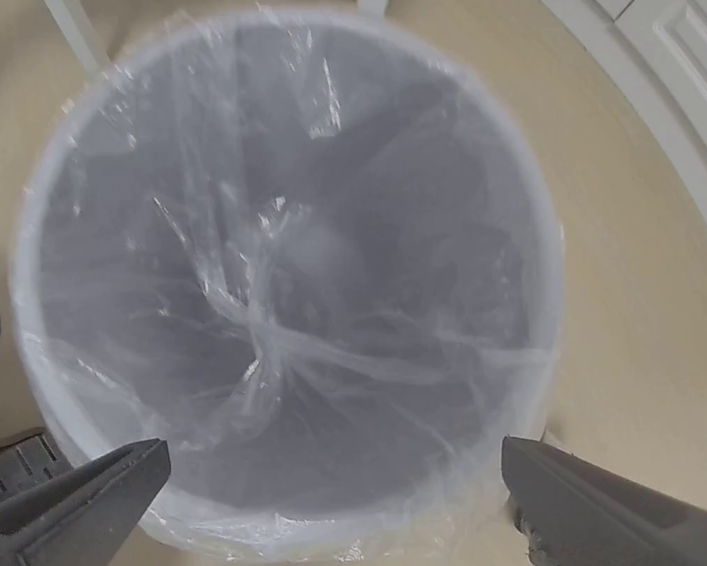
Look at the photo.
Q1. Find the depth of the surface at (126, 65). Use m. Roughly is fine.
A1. The depth is 0.13 meters.

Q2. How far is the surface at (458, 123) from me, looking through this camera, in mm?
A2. 162 millimeters from the camera.

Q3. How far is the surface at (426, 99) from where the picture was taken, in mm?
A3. 164 millimeters, roughly.

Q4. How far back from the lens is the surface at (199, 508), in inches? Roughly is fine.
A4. 4 inches from the camera.

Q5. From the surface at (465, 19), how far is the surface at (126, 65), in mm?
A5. It's about 560 millimeters.

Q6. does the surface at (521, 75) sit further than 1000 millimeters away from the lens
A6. No

